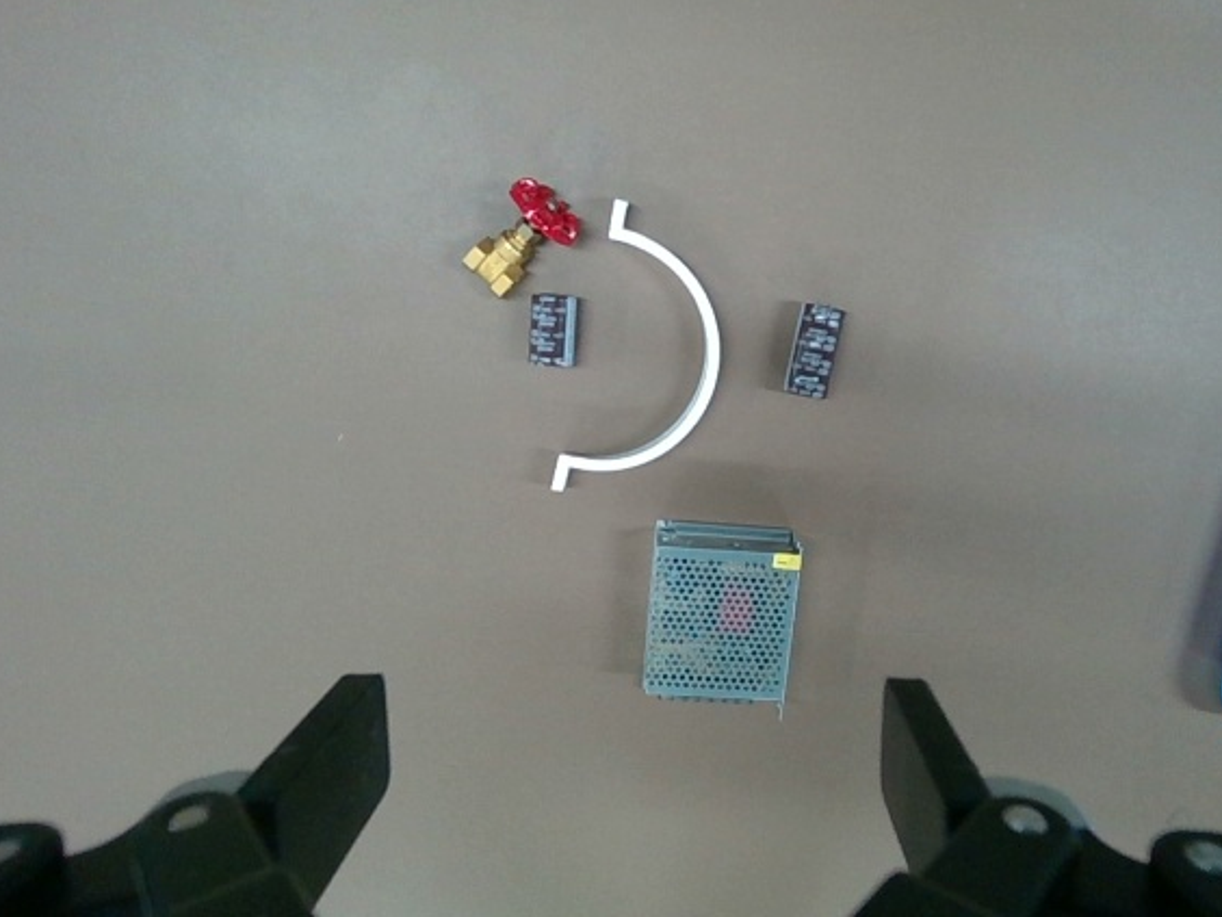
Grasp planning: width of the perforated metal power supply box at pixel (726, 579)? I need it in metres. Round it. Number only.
0.10
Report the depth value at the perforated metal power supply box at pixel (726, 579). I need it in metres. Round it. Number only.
0.57
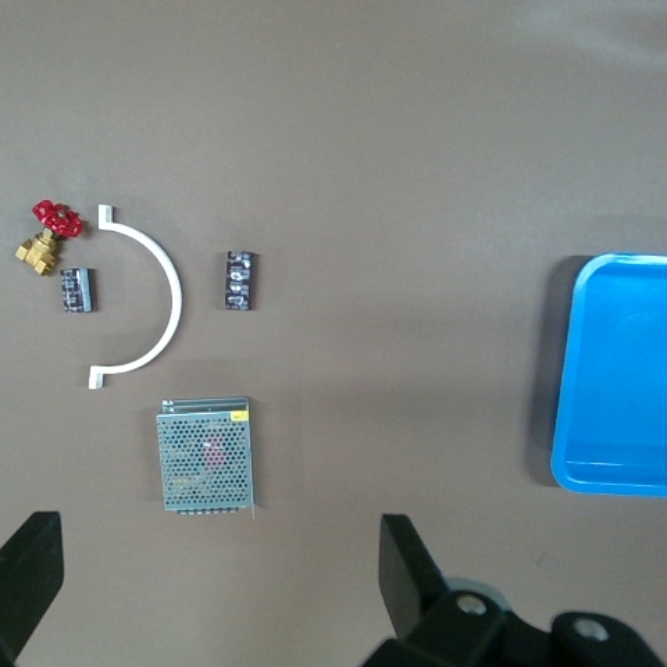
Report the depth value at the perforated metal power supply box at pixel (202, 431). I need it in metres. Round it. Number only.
0.58
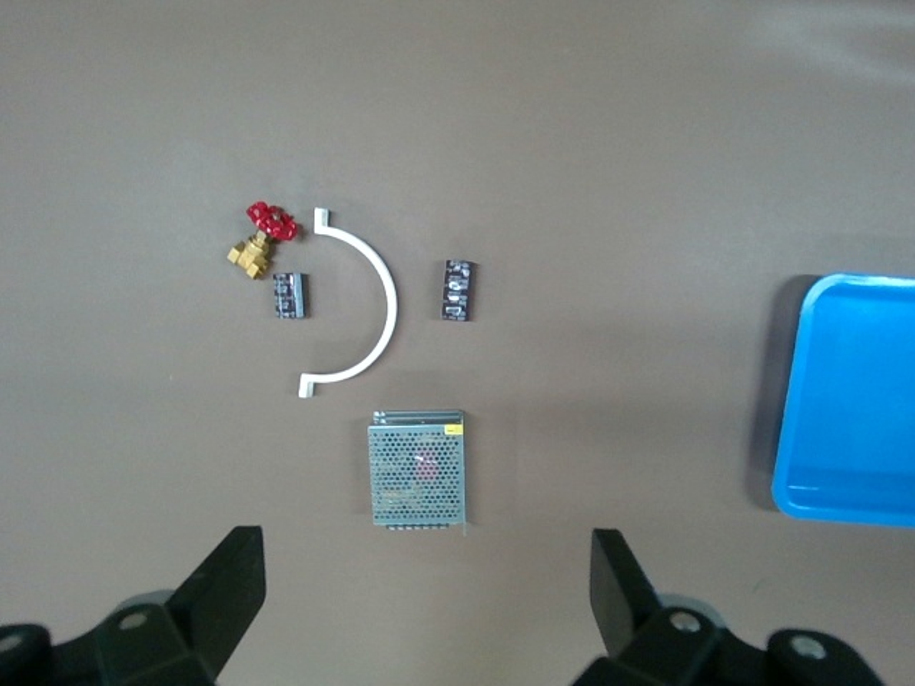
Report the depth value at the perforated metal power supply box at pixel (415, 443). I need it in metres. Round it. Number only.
0.58
